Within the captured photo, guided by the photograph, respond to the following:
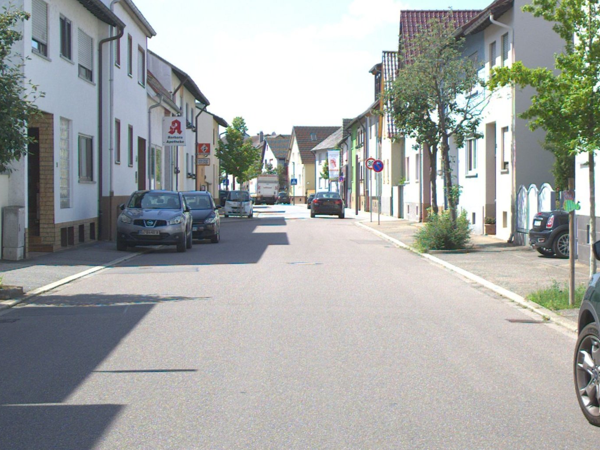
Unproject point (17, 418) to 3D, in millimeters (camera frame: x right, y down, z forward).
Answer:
(-1923, 1304, 10243)

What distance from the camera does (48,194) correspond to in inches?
1452

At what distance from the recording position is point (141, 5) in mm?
47839

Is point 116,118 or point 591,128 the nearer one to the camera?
point 591,128

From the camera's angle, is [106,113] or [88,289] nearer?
[88,289]

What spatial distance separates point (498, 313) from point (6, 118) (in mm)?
7588

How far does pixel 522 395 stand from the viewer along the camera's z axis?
11.7 metres

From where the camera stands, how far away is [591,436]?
972cm

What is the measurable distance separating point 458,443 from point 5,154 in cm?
1390

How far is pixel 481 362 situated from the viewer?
13782mm

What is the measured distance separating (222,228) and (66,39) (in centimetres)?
1103

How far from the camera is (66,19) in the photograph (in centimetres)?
3584

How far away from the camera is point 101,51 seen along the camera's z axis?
42.0 meters

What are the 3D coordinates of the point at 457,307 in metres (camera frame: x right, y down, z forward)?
(2.14, 1.12, 20.47)

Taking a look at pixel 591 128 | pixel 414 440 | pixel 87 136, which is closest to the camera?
pixel 414 440

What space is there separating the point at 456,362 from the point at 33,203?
20.0 meters

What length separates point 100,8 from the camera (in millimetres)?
41107

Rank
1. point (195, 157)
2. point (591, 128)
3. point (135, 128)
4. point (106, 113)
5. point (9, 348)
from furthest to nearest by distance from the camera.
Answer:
point (195, 157)
point (135, 128)
point (106, 113)
point (591, 128)
point (9, 348)

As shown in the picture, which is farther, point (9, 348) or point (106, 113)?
point (106, 113)

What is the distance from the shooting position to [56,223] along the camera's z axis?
36.1m

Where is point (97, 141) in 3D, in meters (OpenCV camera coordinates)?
(-5.93, -2.42, 44.05)

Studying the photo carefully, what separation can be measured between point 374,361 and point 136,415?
3.97m

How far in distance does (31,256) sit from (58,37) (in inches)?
234
